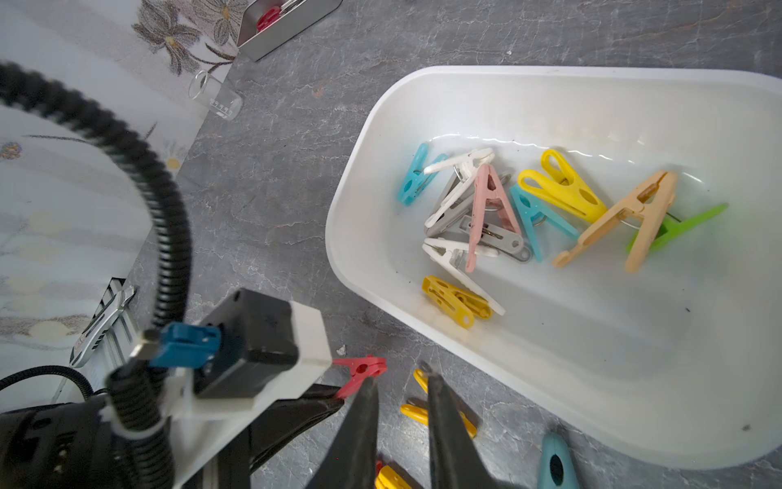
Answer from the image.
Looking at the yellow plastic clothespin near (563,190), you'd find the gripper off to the left in this shot.
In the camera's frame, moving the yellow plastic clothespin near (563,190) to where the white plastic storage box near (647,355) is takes 4 cm right, 9 cm down and 2 cm back.
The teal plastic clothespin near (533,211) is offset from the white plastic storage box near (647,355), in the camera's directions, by 5 cm left, 8 cm up and 4 cm forward.
